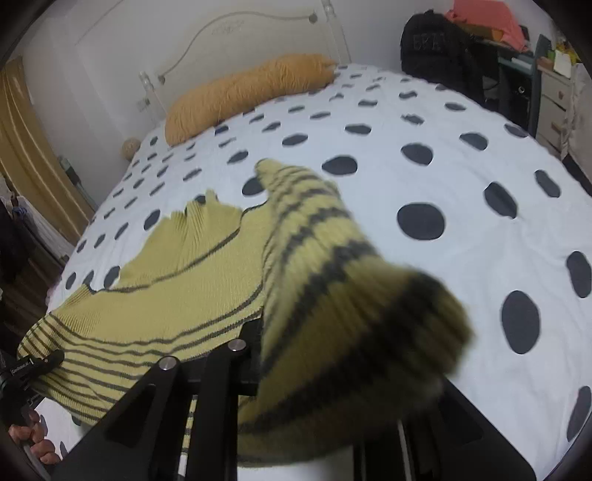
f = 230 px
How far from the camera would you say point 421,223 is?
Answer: It's 9.0 in away.
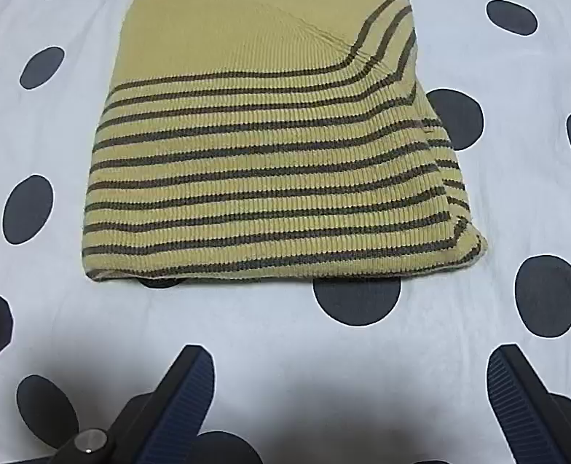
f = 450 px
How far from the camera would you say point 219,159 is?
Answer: It's 11.8 in away.
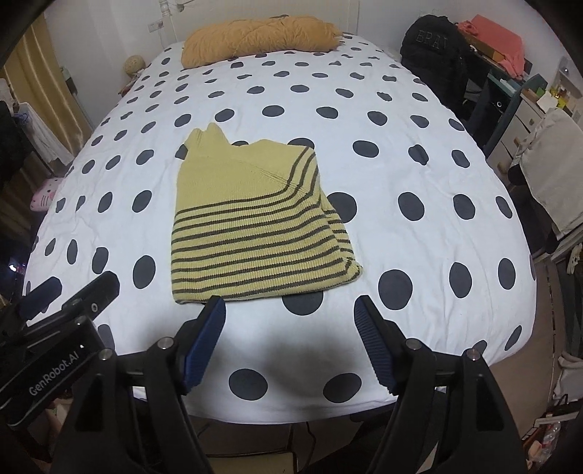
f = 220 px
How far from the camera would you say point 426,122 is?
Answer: It's 19.3 in away.
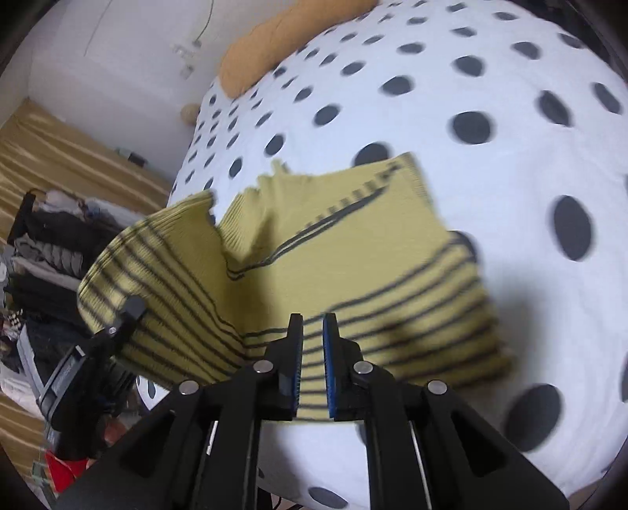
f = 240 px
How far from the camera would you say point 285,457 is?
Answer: It's 9.0 in away.
